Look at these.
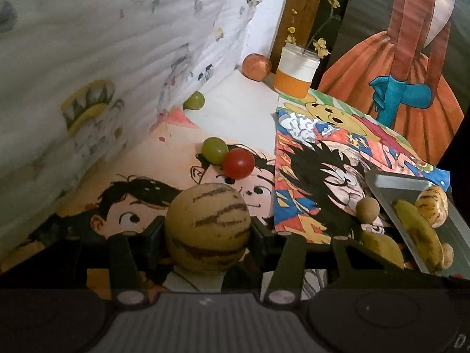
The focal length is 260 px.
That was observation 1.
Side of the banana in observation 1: right.
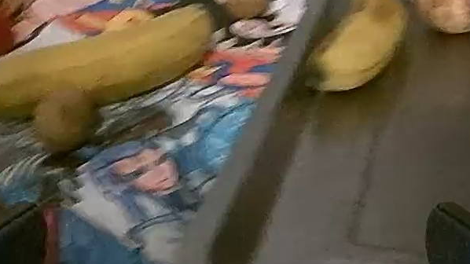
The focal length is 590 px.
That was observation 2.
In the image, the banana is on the left.
